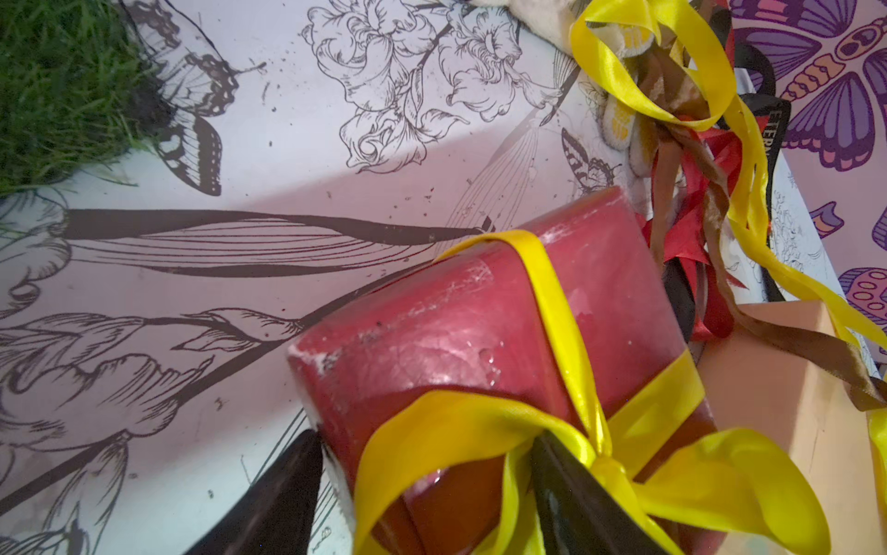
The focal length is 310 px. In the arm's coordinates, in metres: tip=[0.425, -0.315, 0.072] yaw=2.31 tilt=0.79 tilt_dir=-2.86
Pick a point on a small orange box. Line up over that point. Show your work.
Small orange box: at (771, 391)
Where the gripper would land: (428, 447)
Gap right in the picture ≈ 0.244 m
Gap up in the picture ≈ 0.001 m
Picture right, in the arm's axes = (cos(yaw), sin(yaw)) = (cos(2.31), sin(2.31)) = (-0.674, 0.739)
Picture up, in the arm's axes = (-sin(yaw), cos(yaw)) = (-0.739, -0.674)
Move = gap right × picture right + gap up × picture up = 0.244 × (-0.674, 0.739) + 0.001 × (-0.739, -0.674) = (-0.165, 0.180) m
New position = tip + move = (0.425, -0.315) + (-0.165, 0.180) = (0.260, -0.135) m
Length of the move = √((-0.165)² + 0.180²) = 0.244 m
Lined up before moving (within 0.02 m)? 0.244 ≥ 0.02, so no
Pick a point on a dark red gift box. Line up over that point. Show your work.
Dark red gift box: at (448, 328)
Where the gripper would land: (428, 447)
Gap right in the picture ≈ -0.002 m
Gap up in the picture ≈ 0.032 m
Picture right, in the arm's axes = (cos(yaw), sin(yaw)) = (cos(2.31), sin(2.31)) = (-0.674, 0.739)
Picture up, in the arm's axes = (-sin(yaw), cos(yaw)) = (-0.739, -0.674)
Move = gap right × picture right + gap up × picture up = -0.002 × (-0.674, 0.739) + 0.032 × (-0.739, -0.674) = (-0.022, -0.023) m
New position = tip + move = (0.425, -0.315) + (-0.022, -0.023) = (0.403, -0.338) m
Length of the move = √((-0.022)² + (-0.023)²) = 0.032 m
Lined up before moving (within 0.02 m)? 0.032 ≥ 0.02, so no
